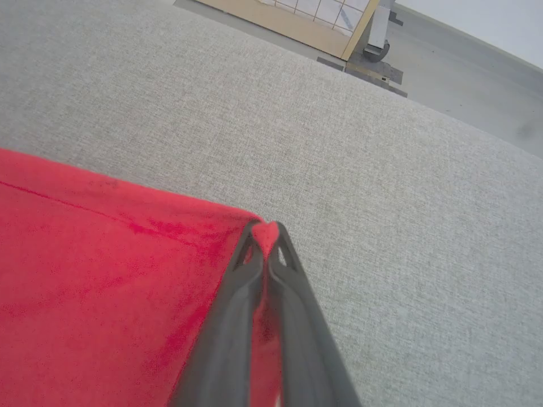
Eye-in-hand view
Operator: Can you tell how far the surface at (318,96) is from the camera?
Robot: 21.3 cm.
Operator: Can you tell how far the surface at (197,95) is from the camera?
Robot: 18.8 cm.
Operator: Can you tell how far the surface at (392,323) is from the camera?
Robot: 16.2 cm.
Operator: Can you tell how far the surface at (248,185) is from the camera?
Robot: 17.1 cm.
